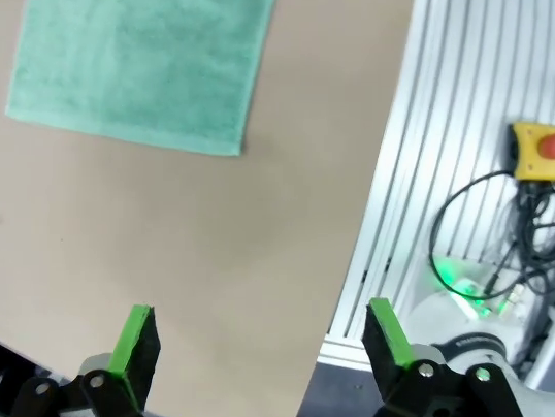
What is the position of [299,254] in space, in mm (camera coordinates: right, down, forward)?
(25, 51, 414)

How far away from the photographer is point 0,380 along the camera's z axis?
138.4 cm

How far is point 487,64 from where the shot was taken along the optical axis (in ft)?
1.51

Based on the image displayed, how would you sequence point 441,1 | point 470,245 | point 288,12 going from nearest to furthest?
point 288,12 < point 441,1 < point 470,245

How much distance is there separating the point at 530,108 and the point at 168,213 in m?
0.54

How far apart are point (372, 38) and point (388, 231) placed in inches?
11.47

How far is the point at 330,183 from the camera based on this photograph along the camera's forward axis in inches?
15.34

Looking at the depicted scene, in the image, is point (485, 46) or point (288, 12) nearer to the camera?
point (288, 12)

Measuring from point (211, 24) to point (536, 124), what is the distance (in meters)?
0.44

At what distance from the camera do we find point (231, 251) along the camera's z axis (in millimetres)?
422

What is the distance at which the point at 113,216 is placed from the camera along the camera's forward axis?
1.404ft

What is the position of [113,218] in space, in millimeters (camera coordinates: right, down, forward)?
(-200, 12, 428)

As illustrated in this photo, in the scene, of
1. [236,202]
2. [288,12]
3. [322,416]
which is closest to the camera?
[288,12]

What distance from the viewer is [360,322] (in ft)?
1.92

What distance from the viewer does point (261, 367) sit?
46.0 centimetres

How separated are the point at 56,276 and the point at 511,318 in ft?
2.22

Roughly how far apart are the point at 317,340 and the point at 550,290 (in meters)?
0.40

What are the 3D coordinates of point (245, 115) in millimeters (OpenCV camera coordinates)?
(-33, -97, 380)

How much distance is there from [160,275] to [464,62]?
0.51 metres

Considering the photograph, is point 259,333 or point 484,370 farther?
point 259,333

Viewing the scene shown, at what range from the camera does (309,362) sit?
17.70 inches

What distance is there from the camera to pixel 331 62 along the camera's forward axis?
35.8 centimetres

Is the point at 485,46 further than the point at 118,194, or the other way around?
the point at 485,46
